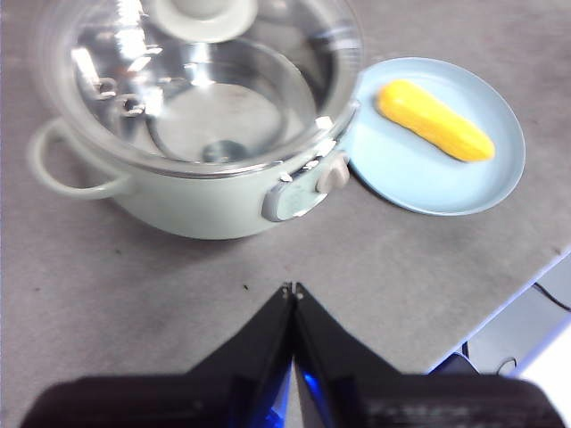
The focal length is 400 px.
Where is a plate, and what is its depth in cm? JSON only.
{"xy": [419, 178], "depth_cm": 42.9}
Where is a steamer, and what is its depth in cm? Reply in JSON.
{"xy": [215, 201], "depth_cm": 29.3}
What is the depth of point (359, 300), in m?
0.378
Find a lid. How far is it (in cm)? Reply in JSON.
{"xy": [201, 85], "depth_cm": 41.2}
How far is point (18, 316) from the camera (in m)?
0.352
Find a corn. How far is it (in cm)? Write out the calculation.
Pixel: (434, 120)
Opposite edges: (380, 88), (493, 156)
Size in the image = √((493 − 380)² + (156 − 88)²) = 132 px
Physical size ≈ 13.9 cm
Depth = focal length × physical size ÷ size in the image = 400 × 13.9 ÷ 132 = 42.1 cm
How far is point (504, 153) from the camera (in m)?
0.441
